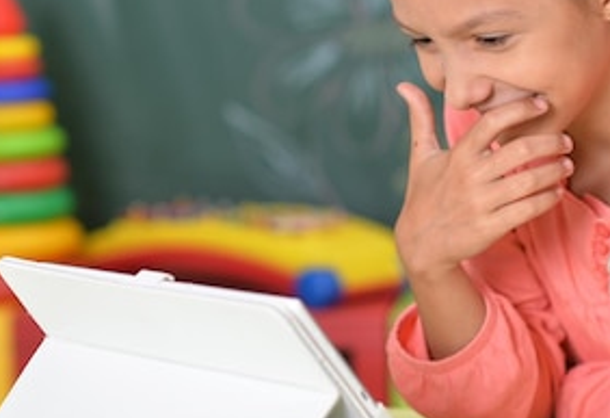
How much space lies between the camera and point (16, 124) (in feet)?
8.24

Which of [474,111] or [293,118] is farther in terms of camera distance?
[293,118]

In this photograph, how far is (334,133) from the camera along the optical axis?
8.88 ft

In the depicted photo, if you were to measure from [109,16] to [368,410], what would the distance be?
1.67m

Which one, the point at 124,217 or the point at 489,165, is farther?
the point at 124,217

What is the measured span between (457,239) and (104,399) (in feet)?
0.93

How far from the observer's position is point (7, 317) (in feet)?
7.95

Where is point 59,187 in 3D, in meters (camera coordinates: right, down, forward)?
(-0.29, -0.03, 2.54)

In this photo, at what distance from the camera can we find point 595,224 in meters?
1.42

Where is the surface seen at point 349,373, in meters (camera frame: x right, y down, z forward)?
(0.02, 0.08, 1.09)

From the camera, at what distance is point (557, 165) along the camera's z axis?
4.46 feet

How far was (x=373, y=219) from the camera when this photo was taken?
2729mm

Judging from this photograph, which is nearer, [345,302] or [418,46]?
[418,46]

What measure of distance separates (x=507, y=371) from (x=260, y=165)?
138 cm

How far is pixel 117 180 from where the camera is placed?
9.05 ft

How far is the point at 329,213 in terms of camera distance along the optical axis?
2630 mm

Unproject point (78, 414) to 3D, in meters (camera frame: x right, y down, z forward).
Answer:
(-0.13, 0.11, 1.20)

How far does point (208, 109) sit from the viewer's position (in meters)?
2.72

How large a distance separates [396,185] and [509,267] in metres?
1.25

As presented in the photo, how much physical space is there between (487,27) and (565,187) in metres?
0.18

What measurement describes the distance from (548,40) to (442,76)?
7 centimetres
